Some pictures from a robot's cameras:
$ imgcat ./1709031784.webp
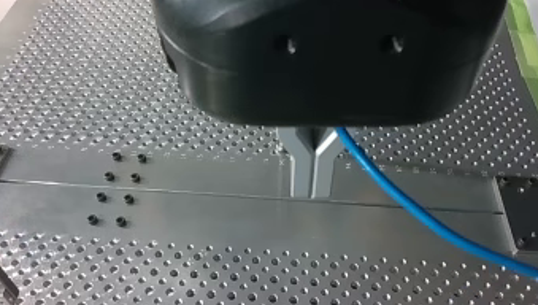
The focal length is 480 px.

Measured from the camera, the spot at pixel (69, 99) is 64.8 cm away.
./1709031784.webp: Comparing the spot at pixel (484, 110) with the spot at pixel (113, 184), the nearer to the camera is the spot at pixel (113, 184).
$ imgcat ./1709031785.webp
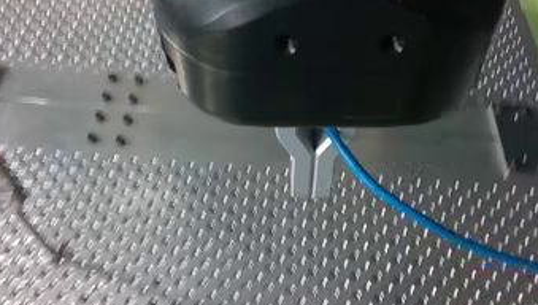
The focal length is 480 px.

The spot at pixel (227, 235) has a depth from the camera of 46.3 cm.
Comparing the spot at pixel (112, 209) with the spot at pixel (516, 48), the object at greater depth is the spot at pixel (516, 48).
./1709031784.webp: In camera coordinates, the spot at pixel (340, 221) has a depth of 52.2 cm.
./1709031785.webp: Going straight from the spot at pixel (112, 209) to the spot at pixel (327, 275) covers 21.9 cm.
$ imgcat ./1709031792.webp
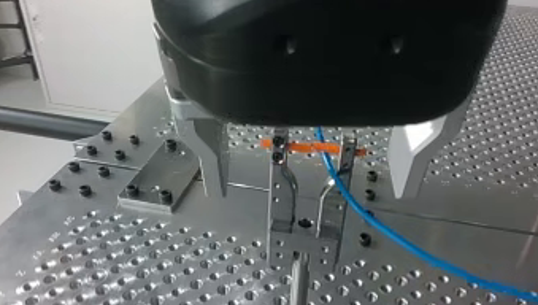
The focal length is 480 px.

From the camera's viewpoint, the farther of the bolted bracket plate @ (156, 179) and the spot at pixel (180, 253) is the bolted bracket plate @ (156, 179).
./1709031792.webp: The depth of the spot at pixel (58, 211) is 40.1 cm.
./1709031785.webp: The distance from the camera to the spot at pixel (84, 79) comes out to 57.2 cm.
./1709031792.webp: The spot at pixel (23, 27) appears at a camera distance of 211.0 cm.
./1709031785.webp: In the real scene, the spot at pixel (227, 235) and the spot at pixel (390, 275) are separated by 15.8 cm, point to point.
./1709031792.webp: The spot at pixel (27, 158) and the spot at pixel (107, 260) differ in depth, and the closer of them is the spot at pixel (107, 260).
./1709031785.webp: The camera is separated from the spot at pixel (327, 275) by 44.3 cm.
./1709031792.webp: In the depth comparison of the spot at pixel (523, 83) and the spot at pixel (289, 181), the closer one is the spot at pixel (289, 181).
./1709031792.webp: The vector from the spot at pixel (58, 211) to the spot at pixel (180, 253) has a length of 11.7 cm.
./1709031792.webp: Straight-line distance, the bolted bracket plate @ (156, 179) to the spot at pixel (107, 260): 9.6 cm.
